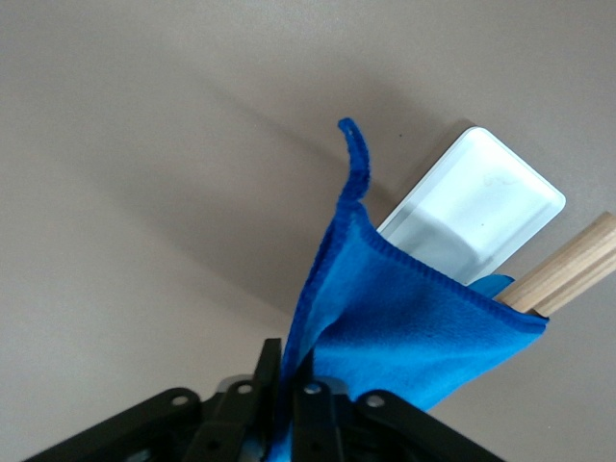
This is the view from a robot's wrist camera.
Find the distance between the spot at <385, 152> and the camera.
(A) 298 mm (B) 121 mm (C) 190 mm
A
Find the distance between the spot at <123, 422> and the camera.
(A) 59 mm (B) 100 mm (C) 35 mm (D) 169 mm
B
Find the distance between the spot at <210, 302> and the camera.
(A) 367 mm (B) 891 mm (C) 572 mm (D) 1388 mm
A
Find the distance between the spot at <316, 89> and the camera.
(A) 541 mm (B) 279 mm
B
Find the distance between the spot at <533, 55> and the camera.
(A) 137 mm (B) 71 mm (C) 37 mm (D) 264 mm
D
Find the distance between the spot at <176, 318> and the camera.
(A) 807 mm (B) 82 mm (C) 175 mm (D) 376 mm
D
